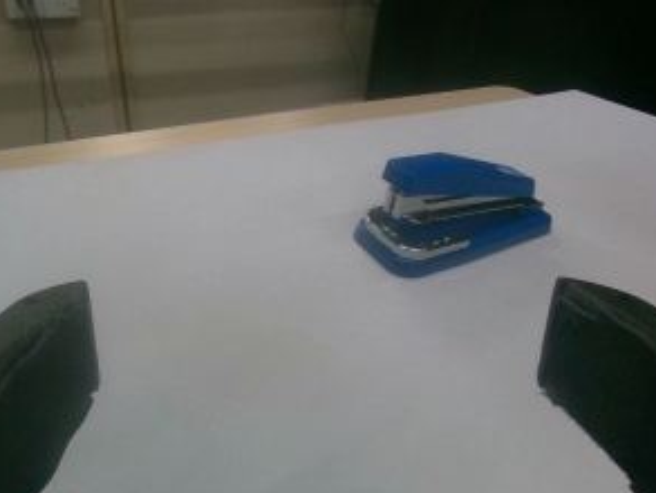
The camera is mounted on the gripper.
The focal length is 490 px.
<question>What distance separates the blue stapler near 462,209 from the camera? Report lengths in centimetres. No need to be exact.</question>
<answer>30 cm.</answer>
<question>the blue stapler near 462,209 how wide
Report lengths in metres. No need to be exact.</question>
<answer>0.07 m.</answer>
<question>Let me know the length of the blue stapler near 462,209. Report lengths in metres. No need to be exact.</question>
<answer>0.12 m.</answer>
